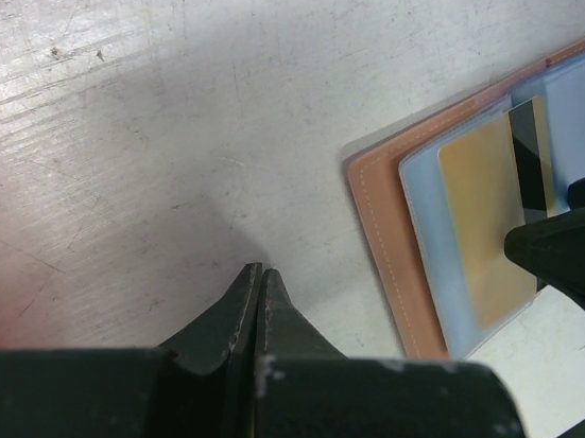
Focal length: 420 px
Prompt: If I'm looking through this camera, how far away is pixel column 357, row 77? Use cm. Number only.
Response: 14.7

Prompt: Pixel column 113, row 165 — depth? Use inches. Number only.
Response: 4.9

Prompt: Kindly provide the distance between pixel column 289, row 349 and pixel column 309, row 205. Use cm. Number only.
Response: 8.0

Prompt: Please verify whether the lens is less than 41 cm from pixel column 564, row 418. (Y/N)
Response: Y

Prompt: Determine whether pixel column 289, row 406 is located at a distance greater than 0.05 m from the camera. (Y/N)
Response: N

